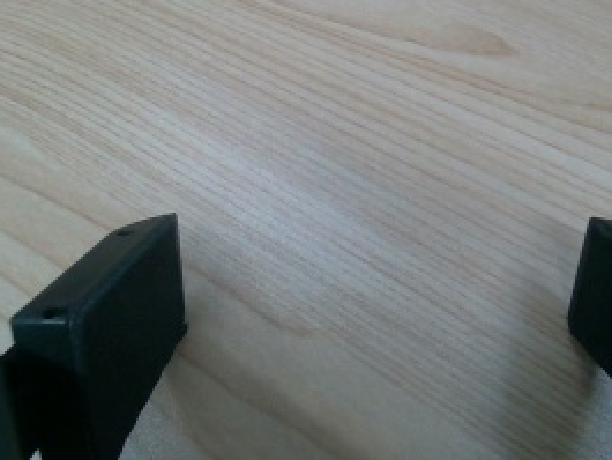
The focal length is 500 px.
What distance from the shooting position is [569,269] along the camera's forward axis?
4.08 inches

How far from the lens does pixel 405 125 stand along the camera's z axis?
0.123 meters

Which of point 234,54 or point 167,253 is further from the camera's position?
point 234,54

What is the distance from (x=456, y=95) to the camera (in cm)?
12.6

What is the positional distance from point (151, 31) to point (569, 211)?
0.119m

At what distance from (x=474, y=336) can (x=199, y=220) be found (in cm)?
6.3

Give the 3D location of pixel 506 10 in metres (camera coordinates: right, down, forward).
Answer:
(0.058, -0.063, 0.140)

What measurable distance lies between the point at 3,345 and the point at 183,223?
1.66 inches

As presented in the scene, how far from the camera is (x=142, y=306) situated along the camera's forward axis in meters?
0.072

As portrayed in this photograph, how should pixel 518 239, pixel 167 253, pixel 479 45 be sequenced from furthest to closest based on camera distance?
pixel 479 45, pixel 518 239, pixel 167 253

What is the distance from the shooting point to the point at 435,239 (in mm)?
108

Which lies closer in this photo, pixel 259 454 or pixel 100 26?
pixel 259 454

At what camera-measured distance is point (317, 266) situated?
0.107 m

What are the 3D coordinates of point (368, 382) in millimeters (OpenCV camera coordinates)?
(12, 29, 95)

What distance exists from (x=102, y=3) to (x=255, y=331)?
11.0cm

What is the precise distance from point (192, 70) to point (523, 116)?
0.282ft

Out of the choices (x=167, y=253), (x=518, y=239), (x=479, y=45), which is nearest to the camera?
(x=167, y=253)

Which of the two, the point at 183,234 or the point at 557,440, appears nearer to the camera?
the point at 557,440

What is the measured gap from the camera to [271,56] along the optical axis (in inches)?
5.33

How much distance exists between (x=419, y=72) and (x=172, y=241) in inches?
3.24

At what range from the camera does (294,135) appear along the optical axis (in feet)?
0.403

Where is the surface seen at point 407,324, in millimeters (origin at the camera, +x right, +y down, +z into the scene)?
(20, 19, 100)

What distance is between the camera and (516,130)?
0.121 meters
